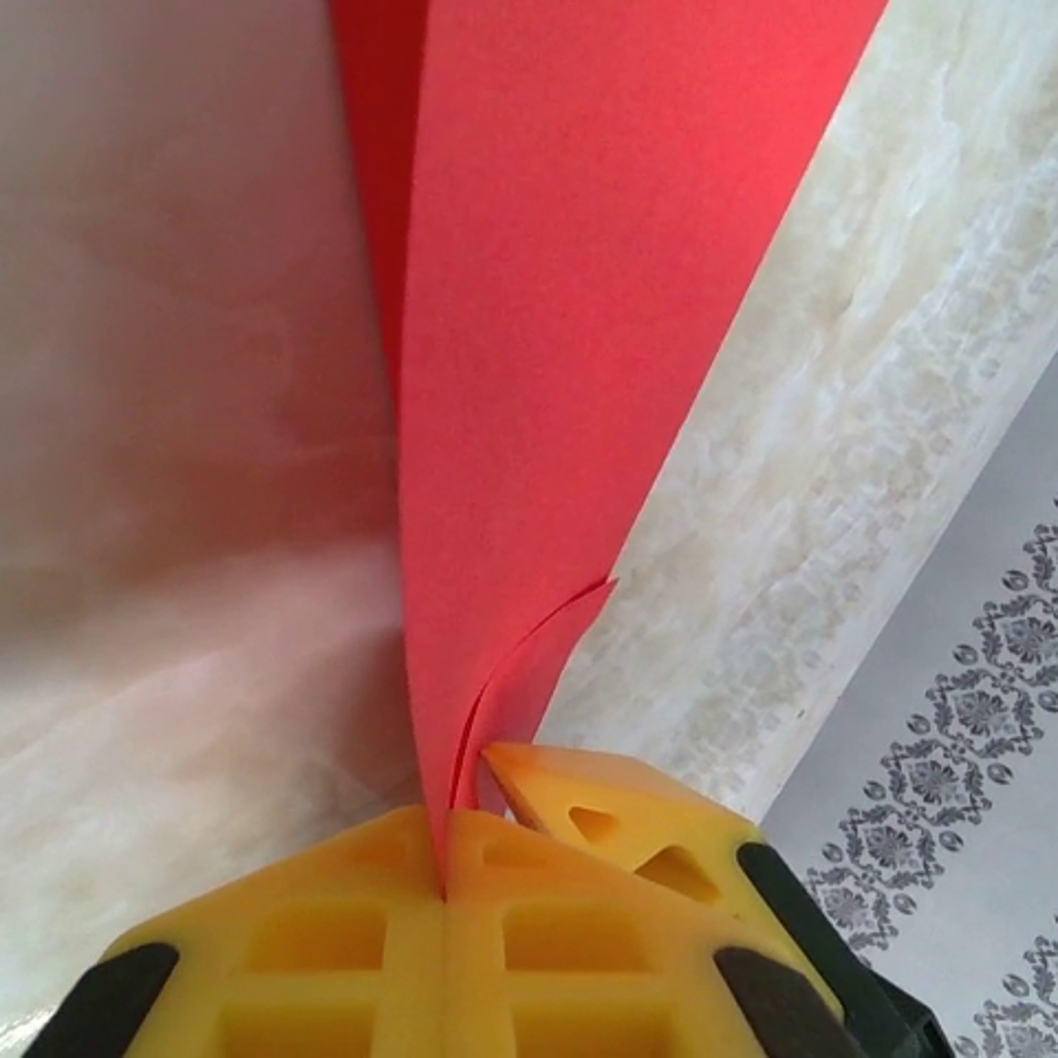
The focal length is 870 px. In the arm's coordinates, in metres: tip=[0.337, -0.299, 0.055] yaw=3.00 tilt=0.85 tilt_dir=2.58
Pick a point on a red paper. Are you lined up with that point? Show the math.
Red paper: at (613, 148)
Going straight down, the gripper lands at: (235, 655)
Gap right in the image ≈ 0.058 m
Gap up in the image ≈ 0.052 m
Image right, in the arm's axes = (cos(yaw), sin(yaw)) = (cos(3.00), sin(3.00)) = (-0.990, 0.141)
Image up, in the arm's axes = (-sin(yaw), cos(yaw)) = (-0.141, -0.990)
Move = gap right * image right + gap up * image up = 0.058 * (-0.990, 0.141) + 0.052 * (-0.141, -0.990) = (-0.065, -0.043) m
Goal = tip + move = (0.337, -0.299) + (-0.065, -0.043) = (0.272, -0.342) m
Length of the move = sqrt((-0.065)^2 + (-0.043)^2) = 0.078 m
Lined up (within 0.02 m)? 0.078 >= 0.02, so no
